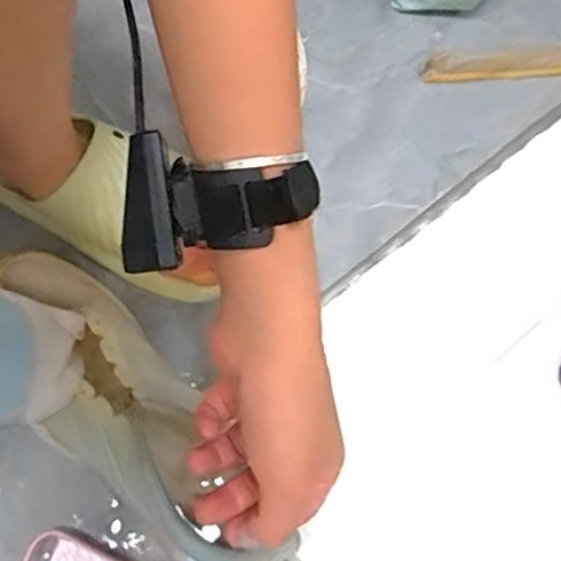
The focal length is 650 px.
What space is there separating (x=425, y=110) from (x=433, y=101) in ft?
0.044

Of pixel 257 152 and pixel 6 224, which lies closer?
pixel 257 152

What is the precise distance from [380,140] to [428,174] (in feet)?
0.158

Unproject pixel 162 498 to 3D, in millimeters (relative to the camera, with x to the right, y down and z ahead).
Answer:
(-70, 120, 390)

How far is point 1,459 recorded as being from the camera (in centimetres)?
46.3

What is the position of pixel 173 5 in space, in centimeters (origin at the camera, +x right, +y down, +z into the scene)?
(-4.6, -12.2, 26.8)

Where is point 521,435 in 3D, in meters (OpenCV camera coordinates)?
(0.225, 0.141, 0.736)

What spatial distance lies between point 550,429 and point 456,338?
12.3 centimetres

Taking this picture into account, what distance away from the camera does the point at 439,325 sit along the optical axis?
704mm

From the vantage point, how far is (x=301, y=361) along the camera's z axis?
1.007 ft

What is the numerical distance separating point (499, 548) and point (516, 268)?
0.260 m

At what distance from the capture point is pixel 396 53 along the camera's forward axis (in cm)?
60.7

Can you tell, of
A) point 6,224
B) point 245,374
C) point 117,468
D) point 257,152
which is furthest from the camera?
point 6,224

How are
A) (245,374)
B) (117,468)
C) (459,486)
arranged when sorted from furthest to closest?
(459,486), (117,468), (245,374)

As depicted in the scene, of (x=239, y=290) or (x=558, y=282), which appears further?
(x=558, y=282)

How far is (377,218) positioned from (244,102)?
11.24 inches

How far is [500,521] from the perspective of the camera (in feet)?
2.367

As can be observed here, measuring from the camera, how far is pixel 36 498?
0.463 m

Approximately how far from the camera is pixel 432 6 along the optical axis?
0.603m

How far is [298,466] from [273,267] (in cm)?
8.9

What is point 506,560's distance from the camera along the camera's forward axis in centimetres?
71.0

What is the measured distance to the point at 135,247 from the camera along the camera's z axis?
31.7cm

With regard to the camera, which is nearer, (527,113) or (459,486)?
(527,113)
